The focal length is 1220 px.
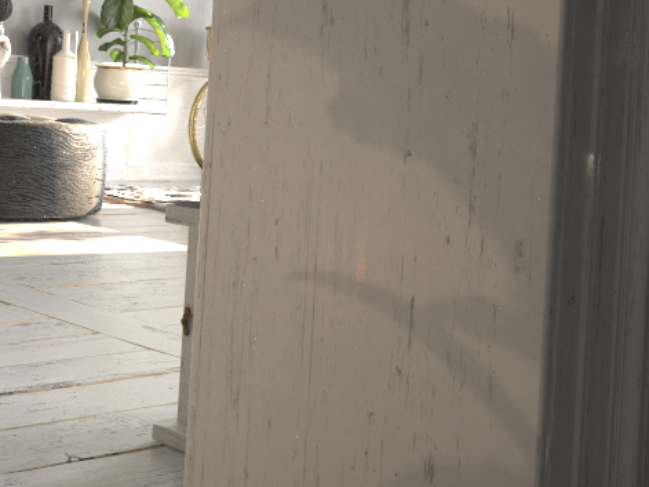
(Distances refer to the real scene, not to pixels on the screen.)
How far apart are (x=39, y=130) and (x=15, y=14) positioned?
71.0 inches

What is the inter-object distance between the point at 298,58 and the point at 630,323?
383 millimetres

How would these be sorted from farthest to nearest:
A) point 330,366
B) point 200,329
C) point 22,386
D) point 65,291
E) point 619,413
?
point 65,291
point 22,386
point 200,329
point 330,366
point 619,413

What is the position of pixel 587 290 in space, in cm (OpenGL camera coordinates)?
(21, -4, -103)

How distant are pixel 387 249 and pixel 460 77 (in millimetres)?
169

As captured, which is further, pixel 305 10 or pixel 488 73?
pixel 305 10

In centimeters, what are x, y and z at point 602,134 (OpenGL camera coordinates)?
(23, 9, -102)

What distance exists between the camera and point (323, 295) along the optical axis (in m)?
1.16

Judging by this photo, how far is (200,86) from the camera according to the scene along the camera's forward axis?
6507 mm

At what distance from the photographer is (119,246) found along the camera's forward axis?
3.65m

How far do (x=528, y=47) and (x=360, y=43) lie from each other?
0.18 m

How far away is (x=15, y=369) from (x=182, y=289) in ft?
3.14

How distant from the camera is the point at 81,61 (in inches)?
222

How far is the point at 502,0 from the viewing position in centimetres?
101

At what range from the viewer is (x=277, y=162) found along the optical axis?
1.20 meters

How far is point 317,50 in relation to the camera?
1155 mm

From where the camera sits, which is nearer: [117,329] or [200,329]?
[200,329]

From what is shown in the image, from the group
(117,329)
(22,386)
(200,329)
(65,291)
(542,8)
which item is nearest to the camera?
(542,8)

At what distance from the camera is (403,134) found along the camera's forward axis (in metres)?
1.09

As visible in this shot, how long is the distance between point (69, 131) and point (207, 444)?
2968 millimetres

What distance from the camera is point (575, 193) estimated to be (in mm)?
1008

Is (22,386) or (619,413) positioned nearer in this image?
(619,413)

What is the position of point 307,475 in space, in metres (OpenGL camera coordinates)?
(-0.02, -0.21, -1.19)
